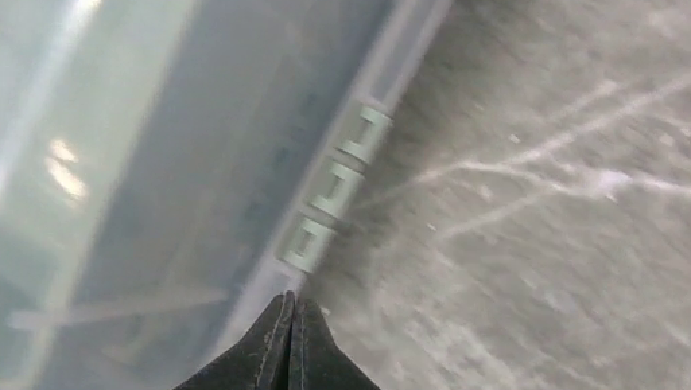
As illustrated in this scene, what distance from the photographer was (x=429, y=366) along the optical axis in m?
0.287

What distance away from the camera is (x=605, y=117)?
0.283m

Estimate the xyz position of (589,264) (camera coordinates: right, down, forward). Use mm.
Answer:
(114, 33, 279)

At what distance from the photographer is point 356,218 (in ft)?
0.979

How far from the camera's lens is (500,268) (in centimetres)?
28.5

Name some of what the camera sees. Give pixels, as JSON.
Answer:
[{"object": "clear plastic bin", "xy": [43, 116]}]

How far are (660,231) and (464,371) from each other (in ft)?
0.367

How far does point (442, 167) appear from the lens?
0.293 m

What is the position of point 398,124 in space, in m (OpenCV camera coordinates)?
(0.026, -0.035, 0.299)

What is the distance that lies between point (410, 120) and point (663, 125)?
0.116 metres

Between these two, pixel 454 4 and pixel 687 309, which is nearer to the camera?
pixel 687 309

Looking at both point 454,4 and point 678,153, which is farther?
point 454,4

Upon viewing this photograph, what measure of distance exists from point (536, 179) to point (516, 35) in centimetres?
7.0

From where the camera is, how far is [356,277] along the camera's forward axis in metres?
0.296

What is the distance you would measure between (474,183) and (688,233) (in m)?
0.098

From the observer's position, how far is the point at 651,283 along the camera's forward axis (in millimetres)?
274

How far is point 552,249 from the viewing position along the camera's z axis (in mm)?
282
